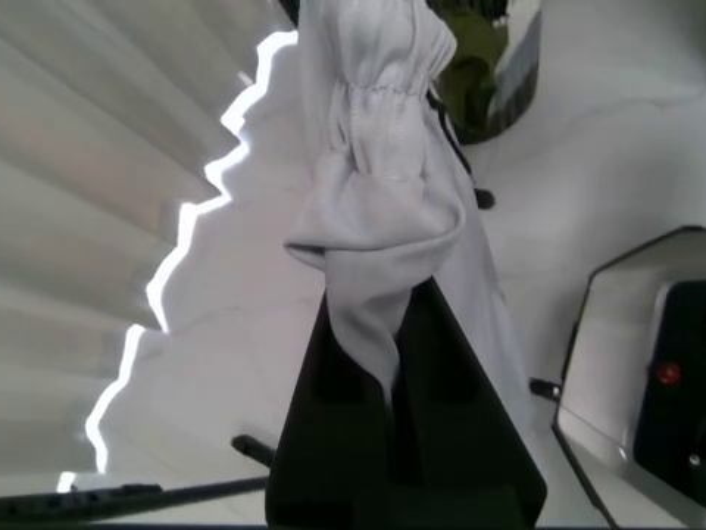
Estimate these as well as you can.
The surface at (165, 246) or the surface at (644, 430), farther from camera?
The surface at (165, 246).

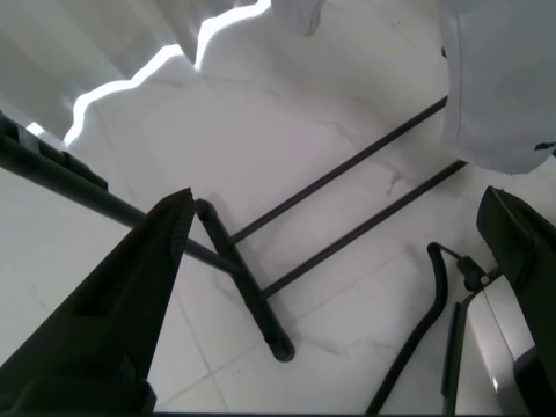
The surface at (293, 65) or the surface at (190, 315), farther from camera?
The surface at (293, 65).

